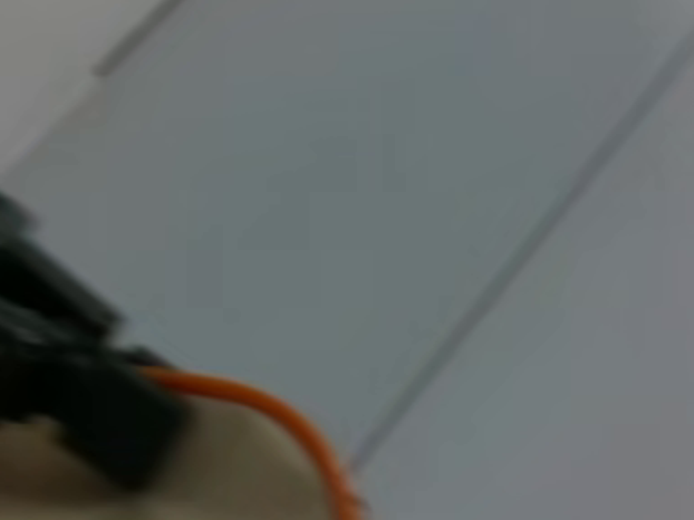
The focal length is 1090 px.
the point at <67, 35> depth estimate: 33 inches
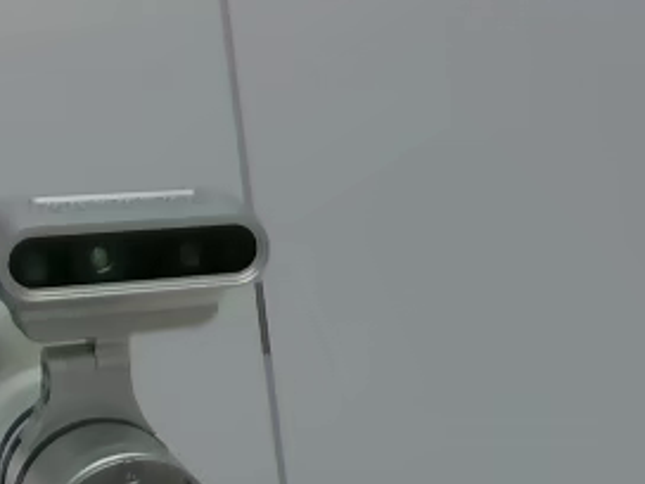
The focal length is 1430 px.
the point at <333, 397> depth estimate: 34 inches
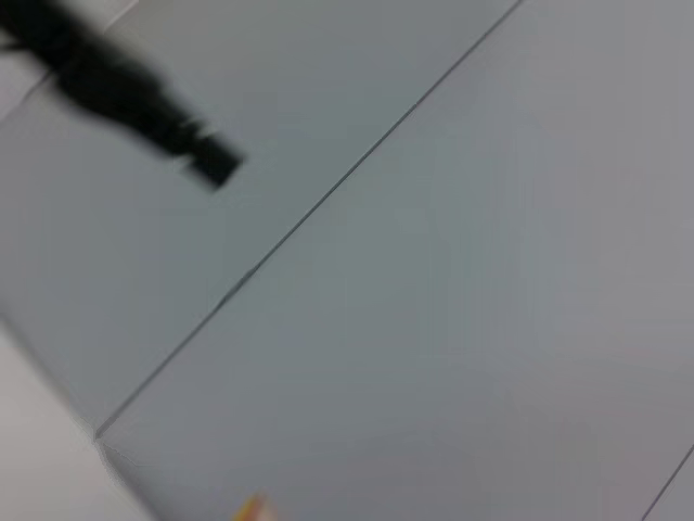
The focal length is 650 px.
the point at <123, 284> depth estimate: 27 inches
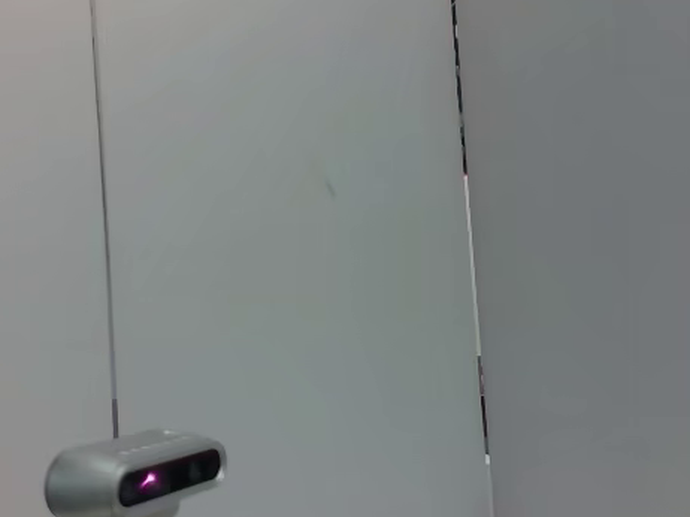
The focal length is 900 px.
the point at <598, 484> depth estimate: 33 inches
